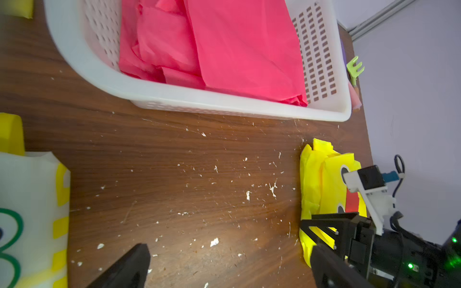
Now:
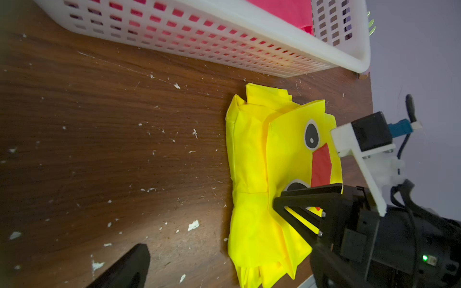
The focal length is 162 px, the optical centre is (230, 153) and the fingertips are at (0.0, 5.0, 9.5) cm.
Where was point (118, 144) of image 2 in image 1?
[164, 180]
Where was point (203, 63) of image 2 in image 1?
[222, 116]
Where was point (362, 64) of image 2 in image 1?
[344, 115]
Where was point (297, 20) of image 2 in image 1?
[291, 91]
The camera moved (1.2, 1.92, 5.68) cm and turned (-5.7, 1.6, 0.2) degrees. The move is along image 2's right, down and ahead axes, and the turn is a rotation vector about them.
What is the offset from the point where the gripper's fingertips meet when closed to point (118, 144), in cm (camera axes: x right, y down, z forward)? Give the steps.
Match in image 1: (164, 180)
Lens distortion: small
With the camera's turn undone = (164, 180) rotated by (5.7, -1.6, -0.2) degrees = (160, 164)
Disparity in x = 160 - 118 = 42 px
Pixels from centre = 160 - 230 = -70 px
Depth = (focal length * move right - pixels from centre * move ahead) / disparity = (162 * 1.2 - (-70) * 5.68) / 42 = (194.4 - (-397.6)) / 42 = 592 / 42 = 14.1 cm
Right of the camera = (x - centre x) * depth / focal length = (118 - 230) * 14.1 / 162 = -9.7 cm
Down from the camera = (y - centre y) * depth / focal length = (144 - 153) * 14.1 / 162 = -0.8 cm
From the fingertips = (right, down, depth) - fingertips = (-9.7, -0.8, 14.1) - (0.0, 5.0, 9.5) = (-9.7, -5.8, 4.6) cm
Would the fingertips close on that exact spot? no
